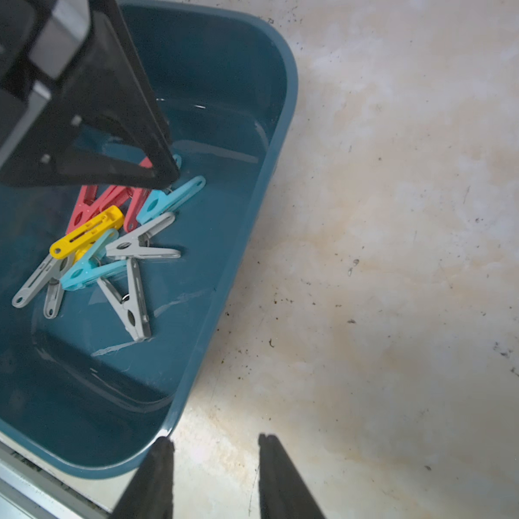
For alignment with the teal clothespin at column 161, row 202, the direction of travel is left.
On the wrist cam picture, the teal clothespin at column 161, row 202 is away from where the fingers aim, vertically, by 3 centimetres up.
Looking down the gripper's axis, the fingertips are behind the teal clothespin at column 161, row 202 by 15 centimetres.
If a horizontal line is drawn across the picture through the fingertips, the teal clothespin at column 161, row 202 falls above it.
